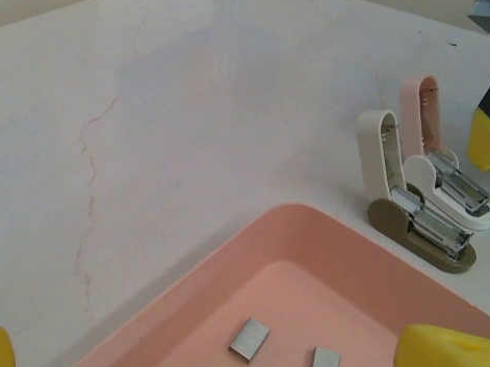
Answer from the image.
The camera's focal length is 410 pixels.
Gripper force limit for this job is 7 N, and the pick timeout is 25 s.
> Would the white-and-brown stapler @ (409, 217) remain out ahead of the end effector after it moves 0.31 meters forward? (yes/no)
no
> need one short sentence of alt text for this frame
Two open staplers stand next to a pink tray with small silver blocks in it.
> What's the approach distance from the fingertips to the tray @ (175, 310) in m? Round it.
around 0.08 meters
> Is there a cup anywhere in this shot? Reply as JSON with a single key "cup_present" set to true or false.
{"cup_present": false}
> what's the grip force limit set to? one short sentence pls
The gripper force limit is 7 N.
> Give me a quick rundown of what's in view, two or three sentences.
A pink tray holding two small silver blocks sits on a white surface with reddish crack-like lines. Two open staplers stand beside it, one white and brown, the other pink and white. Yellow gripper parts show at the edges of the frame.
